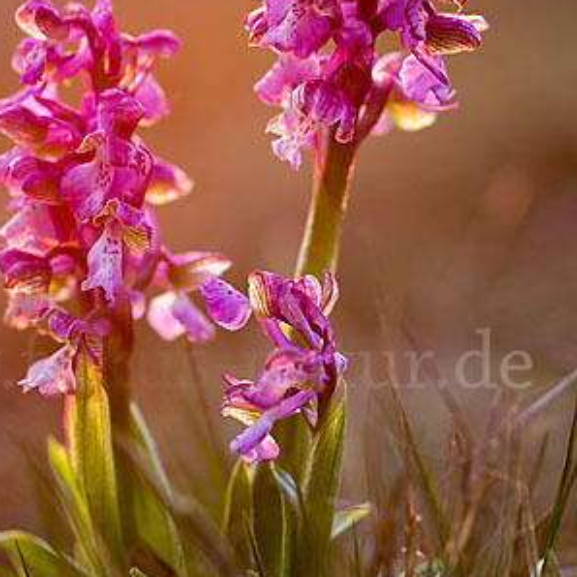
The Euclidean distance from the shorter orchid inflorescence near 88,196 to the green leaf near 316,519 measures 6.0 cm.
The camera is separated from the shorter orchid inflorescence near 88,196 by 23.3 cm.
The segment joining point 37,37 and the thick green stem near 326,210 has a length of 5.5 cm.
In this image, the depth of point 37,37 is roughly 24.9 cm.
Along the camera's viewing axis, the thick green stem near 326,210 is 24.0 cm out.
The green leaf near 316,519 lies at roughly 22.6 cm from the camera.
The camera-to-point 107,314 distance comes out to 24.0 cm.
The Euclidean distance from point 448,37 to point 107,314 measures 6.8 cm.
